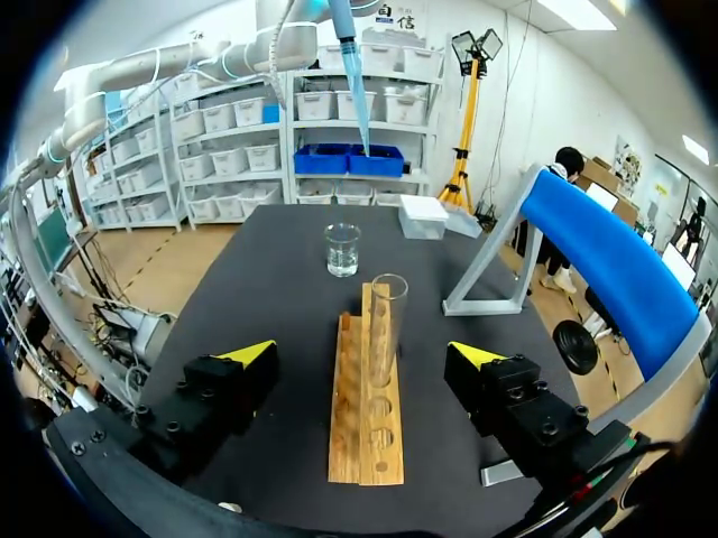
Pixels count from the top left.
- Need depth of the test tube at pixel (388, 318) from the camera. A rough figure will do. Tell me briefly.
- About 137 millimeters.
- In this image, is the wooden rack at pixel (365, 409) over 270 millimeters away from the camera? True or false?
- false
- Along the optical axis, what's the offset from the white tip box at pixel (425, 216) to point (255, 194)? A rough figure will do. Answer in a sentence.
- That's about 1363 millimeters.
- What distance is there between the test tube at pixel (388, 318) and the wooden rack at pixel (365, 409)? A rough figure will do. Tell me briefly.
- Best guess: 104 millimeters.
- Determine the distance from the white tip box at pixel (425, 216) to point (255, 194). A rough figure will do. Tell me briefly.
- About 1829 millimeters apart.
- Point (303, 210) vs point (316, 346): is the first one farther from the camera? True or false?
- true
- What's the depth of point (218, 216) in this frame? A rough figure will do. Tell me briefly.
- Around 1952 millimeters.
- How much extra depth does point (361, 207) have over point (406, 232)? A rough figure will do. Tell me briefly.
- Close to 139 millimeters.
